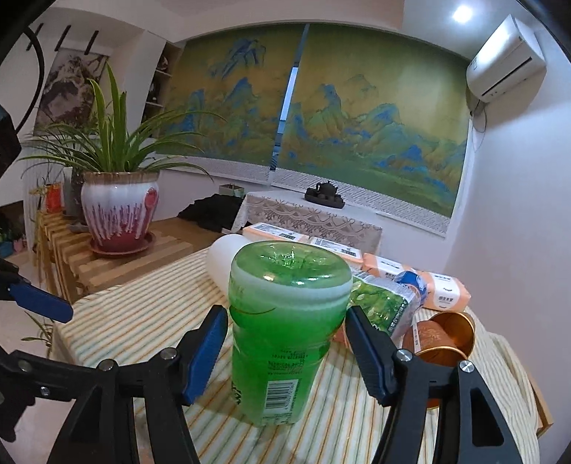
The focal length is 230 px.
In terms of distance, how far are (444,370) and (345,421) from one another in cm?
11.8

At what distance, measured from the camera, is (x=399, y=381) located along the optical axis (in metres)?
0.059

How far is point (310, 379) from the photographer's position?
112 millimetres

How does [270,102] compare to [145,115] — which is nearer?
[270,102]

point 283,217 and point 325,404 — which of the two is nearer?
point 325,404

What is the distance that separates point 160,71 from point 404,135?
8.306 ft

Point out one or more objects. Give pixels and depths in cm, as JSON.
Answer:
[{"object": "translucent green plastic cup", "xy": [284, 334], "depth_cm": 9.4}]

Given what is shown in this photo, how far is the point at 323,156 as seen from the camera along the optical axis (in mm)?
1692

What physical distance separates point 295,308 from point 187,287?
223 millimetres

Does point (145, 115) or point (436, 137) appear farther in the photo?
point (145, 115)

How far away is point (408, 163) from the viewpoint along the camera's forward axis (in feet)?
4.883

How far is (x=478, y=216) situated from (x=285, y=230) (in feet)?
4.905

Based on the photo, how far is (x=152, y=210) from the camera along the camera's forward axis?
35.8 cm

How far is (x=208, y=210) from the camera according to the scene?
5.049 ft

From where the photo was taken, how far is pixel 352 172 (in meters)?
1.648

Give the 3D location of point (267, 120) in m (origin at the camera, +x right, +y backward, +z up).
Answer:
(-0.149, -1.753, 0.945)

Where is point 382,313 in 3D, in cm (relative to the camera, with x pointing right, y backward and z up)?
(8.4, -17.5, -6.9)

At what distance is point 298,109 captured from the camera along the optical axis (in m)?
1.661
